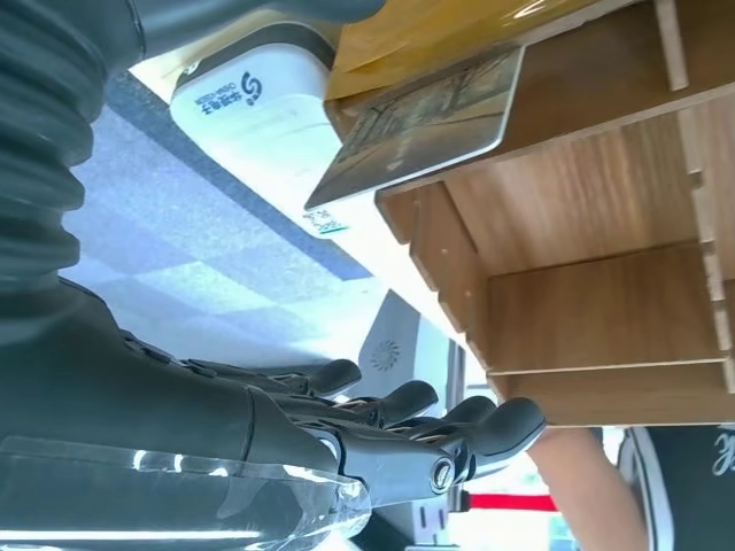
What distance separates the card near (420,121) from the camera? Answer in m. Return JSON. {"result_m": 0.13}
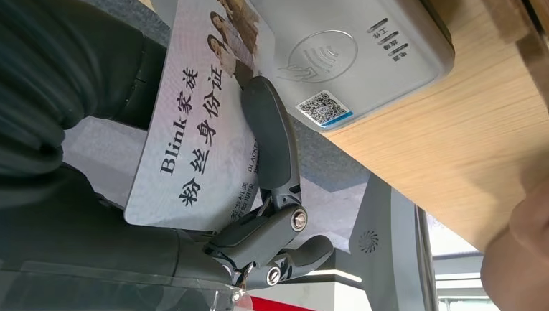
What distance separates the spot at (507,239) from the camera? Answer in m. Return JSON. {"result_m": 0.37}
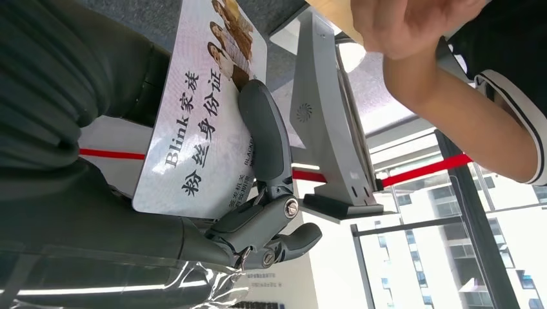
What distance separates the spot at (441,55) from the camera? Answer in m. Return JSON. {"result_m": 0.79}
